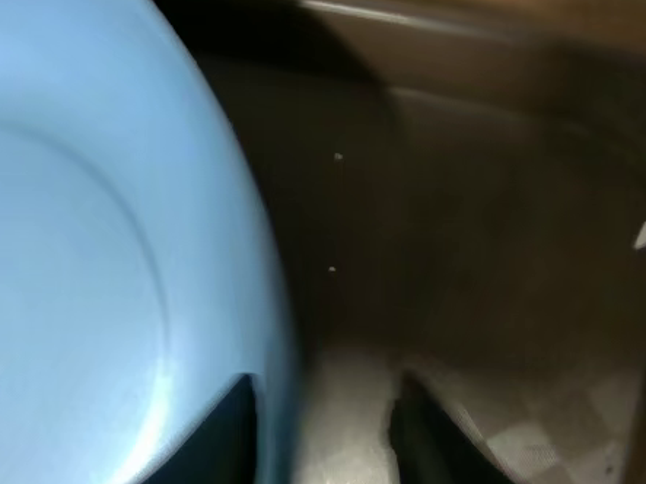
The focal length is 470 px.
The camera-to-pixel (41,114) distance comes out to 11.5 cm.
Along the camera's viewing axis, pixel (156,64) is 11.2 cm out.
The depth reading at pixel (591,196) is 10.8 cm.
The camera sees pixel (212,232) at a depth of 11.1 cm.
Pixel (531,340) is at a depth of 11.1 cm.
